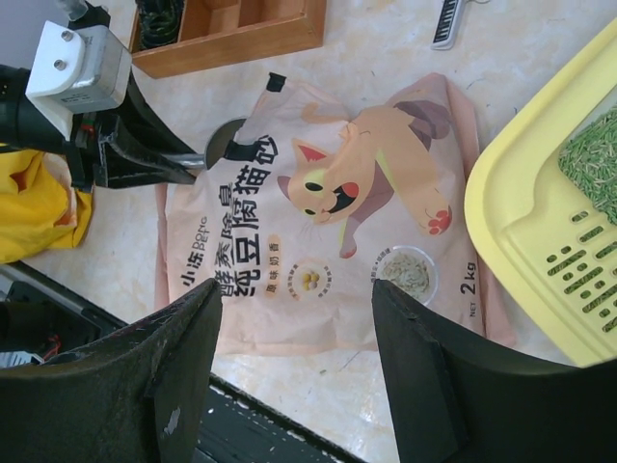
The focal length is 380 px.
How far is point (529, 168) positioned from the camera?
229 mm

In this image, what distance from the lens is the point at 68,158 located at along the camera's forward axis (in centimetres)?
28.0

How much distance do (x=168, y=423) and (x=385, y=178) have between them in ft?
0.77

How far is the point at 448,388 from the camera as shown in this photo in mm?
74

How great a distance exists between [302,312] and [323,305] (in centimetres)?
1.7

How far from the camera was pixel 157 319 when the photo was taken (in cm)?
9.9

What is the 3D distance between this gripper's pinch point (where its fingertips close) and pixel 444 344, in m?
0.07

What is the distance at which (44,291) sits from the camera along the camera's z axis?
53.1 cm

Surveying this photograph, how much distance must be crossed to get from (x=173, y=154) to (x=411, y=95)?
226 millimetres

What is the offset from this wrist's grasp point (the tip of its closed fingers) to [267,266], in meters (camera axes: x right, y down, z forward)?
(-0.028, 0.005, 0.147)

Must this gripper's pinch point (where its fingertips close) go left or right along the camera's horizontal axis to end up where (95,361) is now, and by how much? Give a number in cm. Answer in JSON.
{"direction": "left", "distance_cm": 3.6}

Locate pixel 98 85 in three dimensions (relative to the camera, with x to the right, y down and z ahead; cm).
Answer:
(-11.8, -8.4, 21.1)

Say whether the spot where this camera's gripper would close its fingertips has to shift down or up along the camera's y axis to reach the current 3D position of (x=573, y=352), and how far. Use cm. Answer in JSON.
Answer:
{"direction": "down", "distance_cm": 4.9}

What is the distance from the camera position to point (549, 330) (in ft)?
0.74

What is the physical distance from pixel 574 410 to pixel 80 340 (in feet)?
1.81

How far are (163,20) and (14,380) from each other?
52.6 centimetres

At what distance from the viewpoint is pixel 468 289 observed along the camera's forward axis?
0.917 feet

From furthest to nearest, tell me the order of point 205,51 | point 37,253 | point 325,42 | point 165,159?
1. point 37,253
2. point 205,51
3. point 325,42
4. point 165,159

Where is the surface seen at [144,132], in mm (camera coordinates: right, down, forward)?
(-144, -89, 328)

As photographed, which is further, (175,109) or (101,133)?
(175,109)

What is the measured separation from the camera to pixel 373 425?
33.1cm

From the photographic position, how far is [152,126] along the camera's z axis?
323 millimetres

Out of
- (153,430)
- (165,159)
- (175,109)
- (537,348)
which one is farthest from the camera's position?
(175,109)

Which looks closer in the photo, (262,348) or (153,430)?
(153,430)

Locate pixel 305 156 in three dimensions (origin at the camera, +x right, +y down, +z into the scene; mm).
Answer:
(-3, -61, 297)

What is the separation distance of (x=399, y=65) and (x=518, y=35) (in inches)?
4.34

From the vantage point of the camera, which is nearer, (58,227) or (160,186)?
(160,186)
